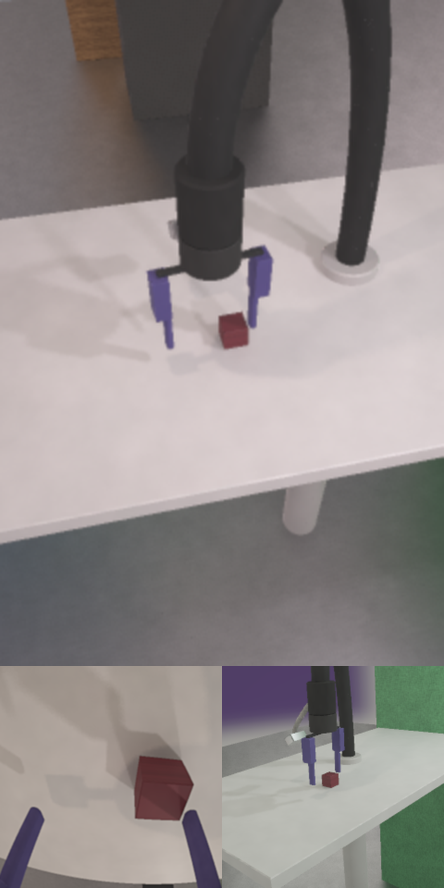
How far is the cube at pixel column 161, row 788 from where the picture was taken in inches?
4.3
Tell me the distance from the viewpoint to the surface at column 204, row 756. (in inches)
5.2
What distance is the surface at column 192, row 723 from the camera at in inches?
4.6
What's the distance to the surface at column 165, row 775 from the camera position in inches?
4.5
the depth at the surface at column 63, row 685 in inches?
4.3
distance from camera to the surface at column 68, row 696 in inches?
4.5
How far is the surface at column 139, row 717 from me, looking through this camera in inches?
4.7
